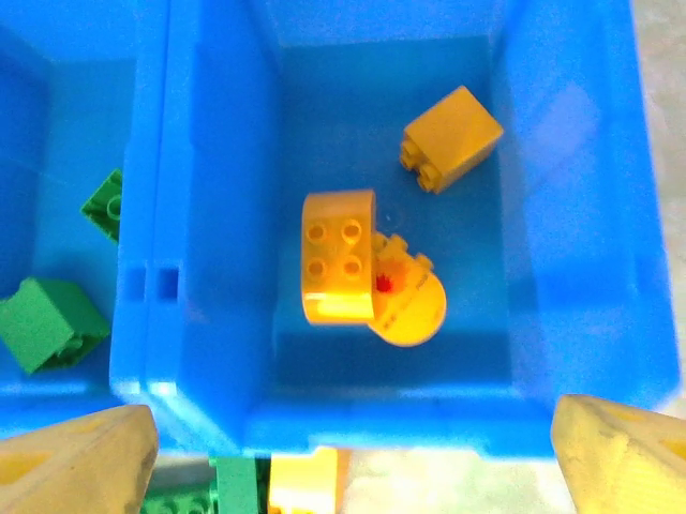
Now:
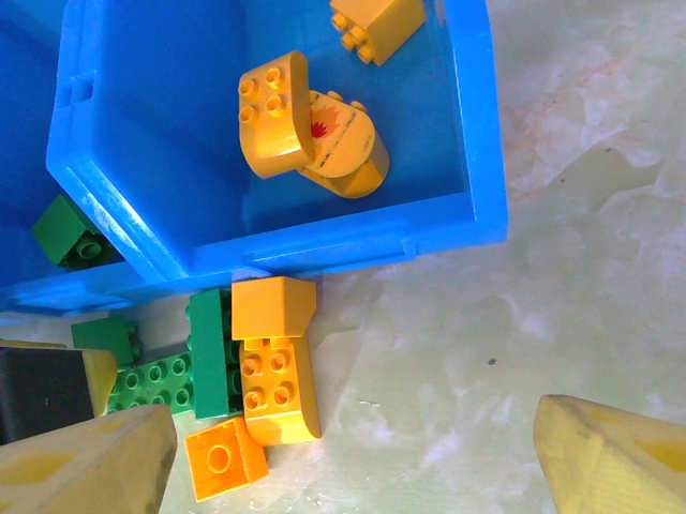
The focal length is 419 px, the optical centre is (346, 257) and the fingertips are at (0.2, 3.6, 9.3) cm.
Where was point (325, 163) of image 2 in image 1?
[390, 326]
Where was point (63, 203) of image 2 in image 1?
[41, 294]
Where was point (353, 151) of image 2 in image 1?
[422, 321]
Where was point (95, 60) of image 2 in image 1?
[178, 246]
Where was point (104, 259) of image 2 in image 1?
[81, 354]
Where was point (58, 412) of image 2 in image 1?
out of view
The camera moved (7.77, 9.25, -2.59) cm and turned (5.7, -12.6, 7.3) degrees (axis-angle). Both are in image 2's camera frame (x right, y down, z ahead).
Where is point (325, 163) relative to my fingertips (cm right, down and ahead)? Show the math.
In image 1: (390, 326)
Lens distortion: small
With the camera's turn undone = (390, 326) rotated by (-5.7, 12.6, -7.3) degrees = (501, 362)
Parallax in y = 362 - 163 = 199 px
Pixels from centre = 362 - 257 = 105 px
Depth = (focal length * move down - pixels from centre * move ahead) / parallax = (419 * 9.25 - 105 * (-2.59)) / 199 = (3875.75 - (-271.95)) / 199 = 4147.7 / 199 = 20.8 cm
Right of the camera = (x - centre x) * depth / focal length = (325 - 346) * 20.8 / 419 = -1.0 cm
Down from the camera = (y - centre y) * depth / focal length = (163 - 257) * 20.8 / 419 = -4.7 cm
Offset = (right, down, depth) - fingertips = (-1.0, -4.7, 20.8) - (0.2, 3.6, 9.3) = (-1.2, -8.3, 11.5) cm
Would the fingertips close on that exact spot? no
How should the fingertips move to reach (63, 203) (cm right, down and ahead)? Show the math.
In image 1: (41, 294)
Lens distortion: small
With the camera's turn undone = (41, 294) rotated by (-5.7, 12.6, -7.3) degrees = (169, 359)
Parallax in y = 359 - 203 = 156 px
Pixels from centre = 359 - 257 = 102 px
Depth = (focal length * move down - pixels from centre * move ahead) / parallax = (419 * 9.25 - 102 * (-2.59)) / 156 = (3875.75 - (-264.18)) / 156 = 4139.93 / 156 = 26.5 cm
Right of the camera ~ -18.1 cm
Down from the camera ~ -3.4 cm
Offset = (right, down, depth) - fingertips = (-18.1, -3.4, 26.5) - (0.2, 3.6, 9.3) = (-18.3, -7.0, 17.2) cm
Would the fingertips close on that exact spot? no
